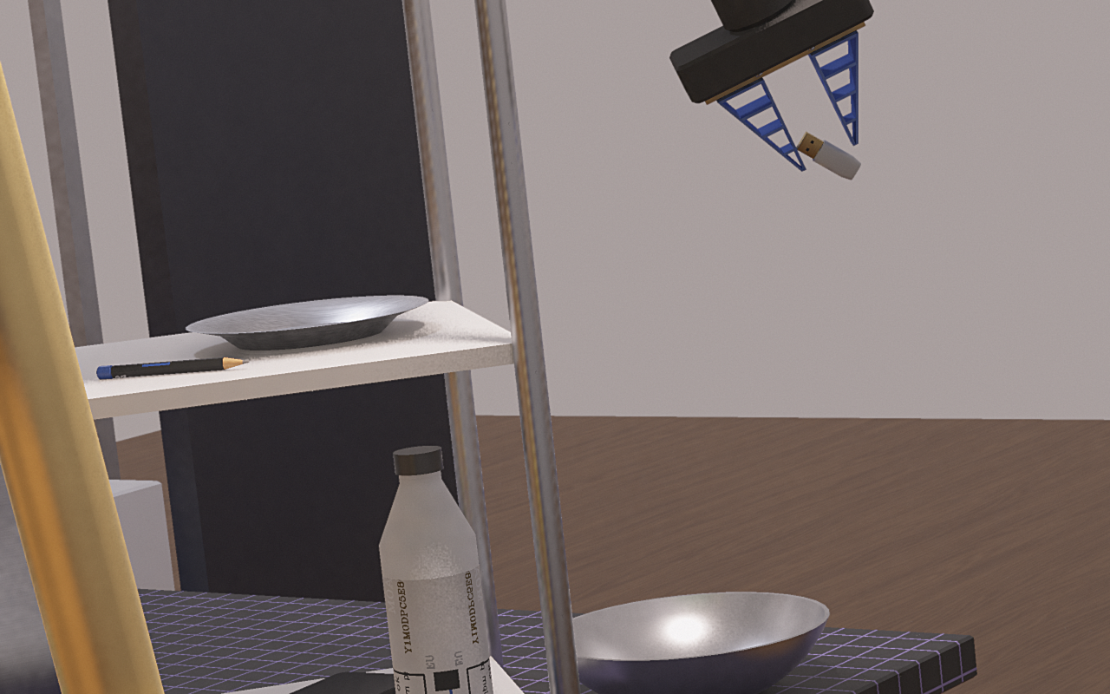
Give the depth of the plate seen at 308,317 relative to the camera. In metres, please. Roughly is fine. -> 2.0 metres
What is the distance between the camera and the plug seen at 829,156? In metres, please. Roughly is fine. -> 1.8 metres
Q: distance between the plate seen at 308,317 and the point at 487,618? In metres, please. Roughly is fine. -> 0.3 metres
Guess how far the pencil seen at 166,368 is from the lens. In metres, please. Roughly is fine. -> 1.9 metres
